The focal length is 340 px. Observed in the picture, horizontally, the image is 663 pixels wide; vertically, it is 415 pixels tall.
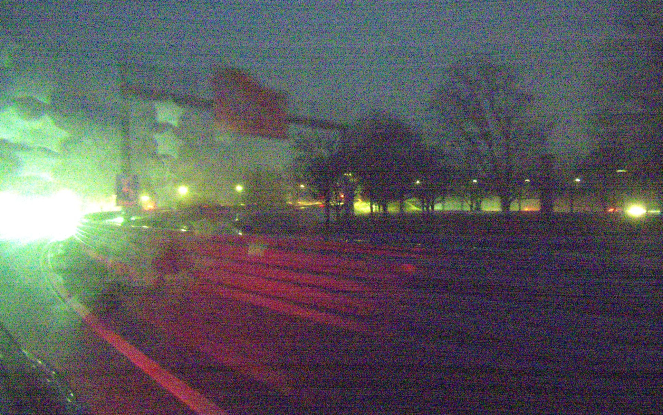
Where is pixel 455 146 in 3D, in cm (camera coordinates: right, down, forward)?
(1349, -606, 3601)

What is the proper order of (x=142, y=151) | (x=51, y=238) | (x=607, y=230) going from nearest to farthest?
(x=142, y=151) < (x=51, y=238) < (x=607, y=230)

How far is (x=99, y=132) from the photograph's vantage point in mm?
12768

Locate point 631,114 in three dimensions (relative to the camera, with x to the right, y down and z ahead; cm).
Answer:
(1460, -426, 1651)

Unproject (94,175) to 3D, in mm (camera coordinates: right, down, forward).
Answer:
(-8707, -1106, 12941)

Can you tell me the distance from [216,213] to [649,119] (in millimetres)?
63960

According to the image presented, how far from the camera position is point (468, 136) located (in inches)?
1485

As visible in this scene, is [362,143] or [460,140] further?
[460,140]

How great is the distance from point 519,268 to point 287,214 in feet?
216

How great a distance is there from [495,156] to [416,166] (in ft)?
53.3

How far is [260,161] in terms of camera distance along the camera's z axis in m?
17.4

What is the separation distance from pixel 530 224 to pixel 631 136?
1125 inches

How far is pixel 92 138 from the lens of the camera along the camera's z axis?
42.1ft

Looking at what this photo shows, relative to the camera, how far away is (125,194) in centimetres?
1340

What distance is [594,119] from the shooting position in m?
18.8

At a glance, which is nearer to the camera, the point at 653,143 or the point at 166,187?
the point at 166,187

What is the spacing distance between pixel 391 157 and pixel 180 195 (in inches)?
627

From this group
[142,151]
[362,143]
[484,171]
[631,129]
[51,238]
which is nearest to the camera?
[142,151]

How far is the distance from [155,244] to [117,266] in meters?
4.33

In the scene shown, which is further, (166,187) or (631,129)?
(631,129)

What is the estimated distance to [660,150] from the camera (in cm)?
1748

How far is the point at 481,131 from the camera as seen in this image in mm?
38205

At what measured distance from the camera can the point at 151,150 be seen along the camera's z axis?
1371 cm
